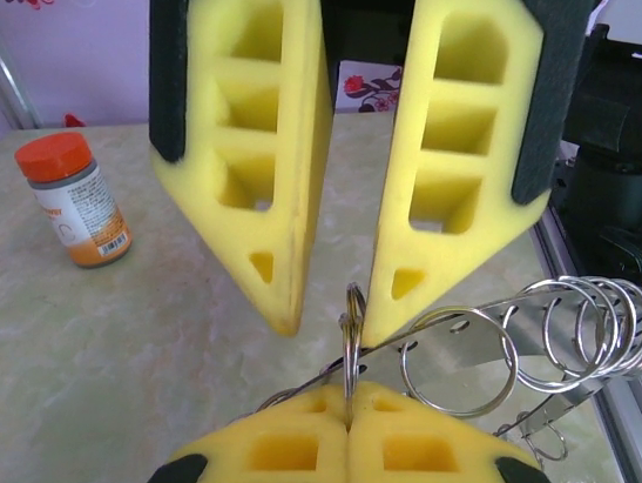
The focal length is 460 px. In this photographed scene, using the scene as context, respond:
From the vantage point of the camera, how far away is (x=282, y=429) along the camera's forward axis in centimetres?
7.3

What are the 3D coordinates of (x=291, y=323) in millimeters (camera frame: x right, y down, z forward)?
(-5, 14, 81)

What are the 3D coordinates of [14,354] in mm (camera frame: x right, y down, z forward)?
(-225, 83, 348)

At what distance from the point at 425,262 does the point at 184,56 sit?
5.1 centimetres

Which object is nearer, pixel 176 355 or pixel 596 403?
pixel 596 403

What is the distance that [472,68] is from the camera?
7.8 cm

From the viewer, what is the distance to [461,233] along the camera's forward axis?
0.076 metres

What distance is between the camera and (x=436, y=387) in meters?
0.281

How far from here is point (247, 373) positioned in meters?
0.309

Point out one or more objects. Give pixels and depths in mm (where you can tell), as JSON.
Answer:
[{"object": "orange-capped bottle", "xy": [75, 198], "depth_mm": 378}, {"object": "keyring", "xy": [350, 323]}]

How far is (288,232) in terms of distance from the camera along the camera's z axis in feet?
0.252

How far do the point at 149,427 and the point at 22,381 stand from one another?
111 millimetres

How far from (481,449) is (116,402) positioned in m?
0.294

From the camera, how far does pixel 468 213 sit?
7.6 cm

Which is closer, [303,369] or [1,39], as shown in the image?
[303,369]

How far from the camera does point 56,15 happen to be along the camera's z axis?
66.1 centimetres

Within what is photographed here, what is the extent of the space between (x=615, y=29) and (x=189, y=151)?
321mm

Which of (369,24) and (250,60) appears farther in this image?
(369,24)
